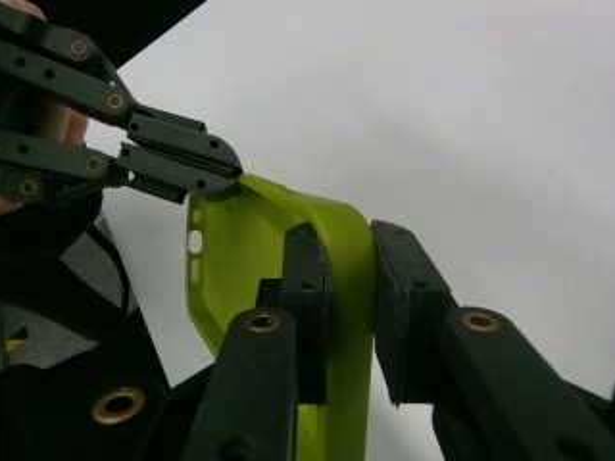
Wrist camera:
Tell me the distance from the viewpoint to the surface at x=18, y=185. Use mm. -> 139 mm from the camera.
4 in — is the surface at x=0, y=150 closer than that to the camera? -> no
